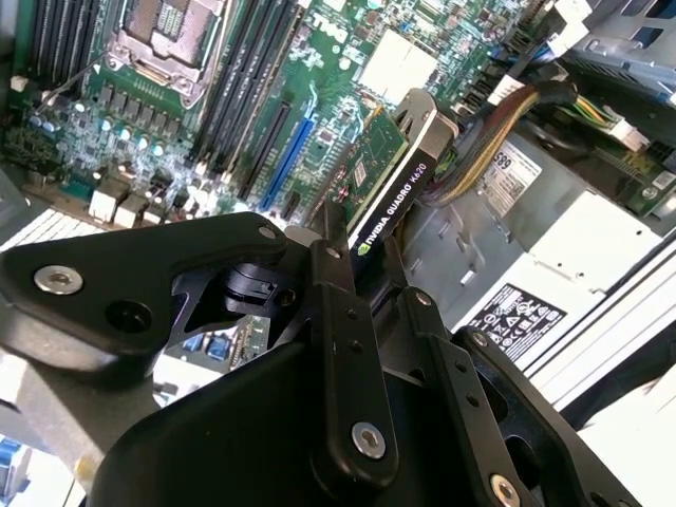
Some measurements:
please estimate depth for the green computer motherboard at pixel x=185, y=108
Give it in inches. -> 12.7
